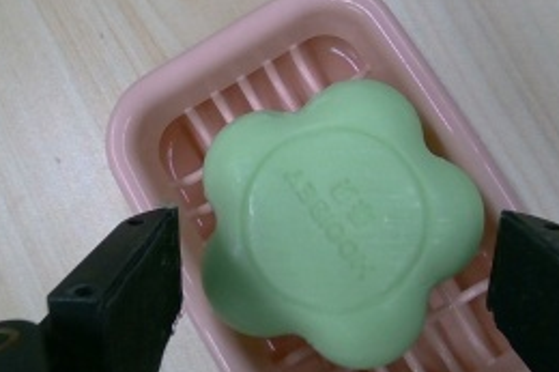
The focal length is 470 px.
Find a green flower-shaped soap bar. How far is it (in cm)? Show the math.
Location: (349, 211)
Edge pixels: (251, 334), (408, 103)
Apparent span = sqrt((408 - 251)**2 + (334 - 103)**2) = 279 px
Real span ~ 6.1 cm
Depth = focal length * real span / apparent span = 470 * 6.1 / 279 = 10.3 cm
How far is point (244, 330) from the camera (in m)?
0.104
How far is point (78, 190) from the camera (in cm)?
15.4
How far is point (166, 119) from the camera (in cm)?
12.3
